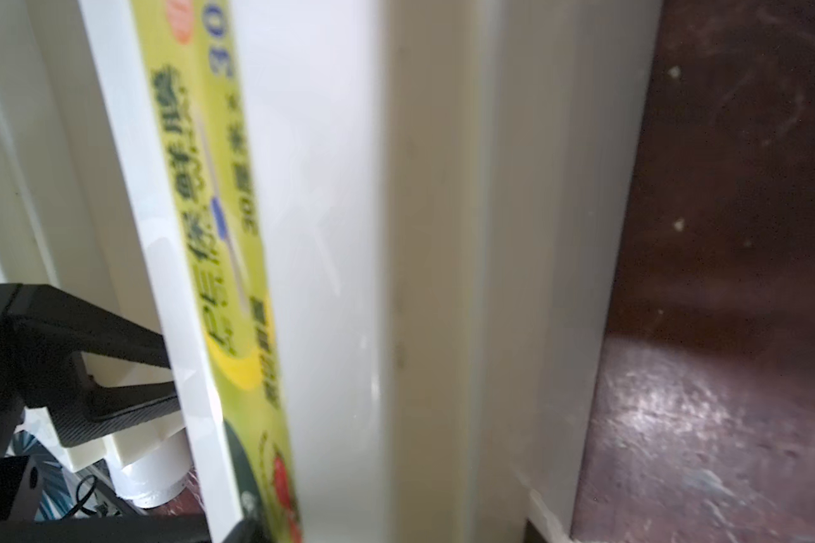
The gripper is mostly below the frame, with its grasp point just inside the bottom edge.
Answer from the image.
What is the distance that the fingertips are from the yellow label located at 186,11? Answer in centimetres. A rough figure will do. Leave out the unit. 10
